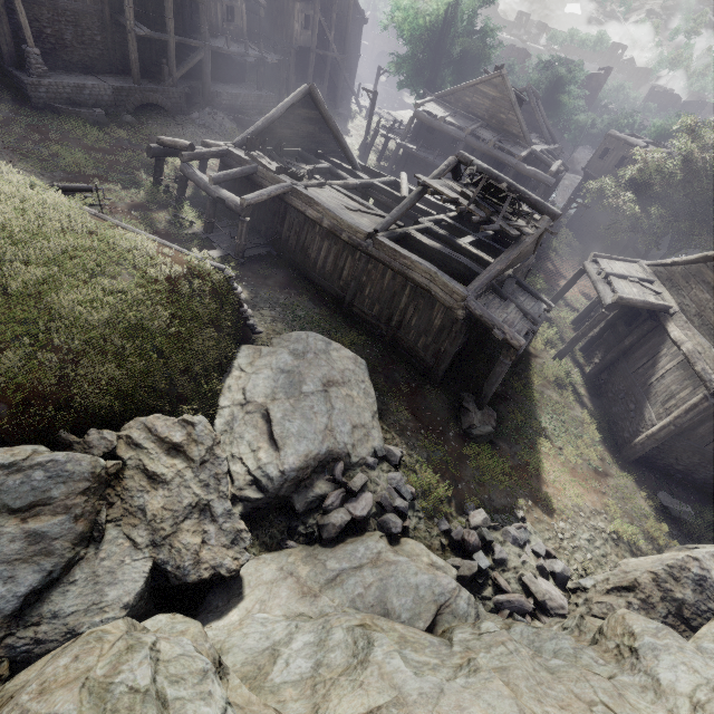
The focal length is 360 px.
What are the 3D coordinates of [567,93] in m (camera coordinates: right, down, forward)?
(34.61, -43.42, 58.75)

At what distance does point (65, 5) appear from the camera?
18750 millimetres

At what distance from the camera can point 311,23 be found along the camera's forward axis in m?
29.5

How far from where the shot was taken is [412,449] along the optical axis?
38.9 ft

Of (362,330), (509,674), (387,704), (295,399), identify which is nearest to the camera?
(387,704)

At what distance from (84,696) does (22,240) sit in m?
9.15

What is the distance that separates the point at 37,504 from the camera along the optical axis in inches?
227

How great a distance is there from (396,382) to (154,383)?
8309 millimetres

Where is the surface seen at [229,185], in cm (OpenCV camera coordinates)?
(-642, -860, 1794)

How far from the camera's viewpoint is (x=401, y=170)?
30953 millimetres

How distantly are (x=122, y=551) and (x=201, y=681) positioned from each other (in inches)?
125

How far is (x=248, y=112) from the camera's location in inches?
1039

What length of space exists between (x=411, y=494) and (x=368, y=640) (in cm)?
486

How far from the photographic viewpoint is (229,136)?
2419cm

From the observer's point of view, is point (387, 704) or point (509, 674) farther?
point (509, 674)

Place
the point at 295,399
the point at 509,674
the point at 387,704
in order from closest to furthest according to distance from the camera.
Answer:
the point at 387,704 → the point at 509,674 → the point at 295,399

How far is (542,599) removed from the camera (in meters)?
8.88

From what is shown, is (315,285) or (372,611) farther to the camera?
(315,285)

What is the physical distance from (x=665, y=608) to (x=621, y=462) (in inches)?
288

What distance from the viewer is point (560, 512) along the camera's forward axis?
39.2 feet

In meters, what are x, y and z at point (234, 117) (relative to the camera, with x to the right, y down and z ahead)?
(-8.79, -17.22, 25.69)

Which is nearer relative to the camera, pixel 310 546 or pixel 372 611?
pixel 372 611

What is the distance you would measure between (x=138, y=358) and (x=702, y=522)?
19.8 m
